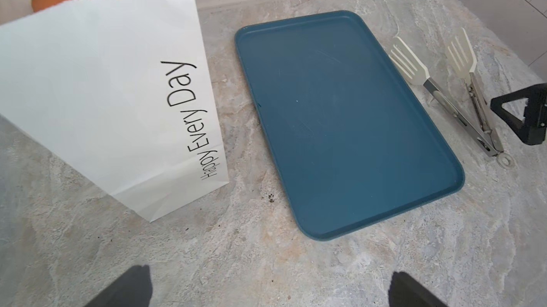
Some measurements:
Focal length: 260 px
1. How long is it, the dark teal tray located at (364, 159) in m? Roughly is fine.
Roughly 0.38m at its longest.
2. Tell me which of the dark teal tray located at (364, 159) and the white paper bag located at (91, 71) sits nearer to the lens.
The white paper bag is in front.
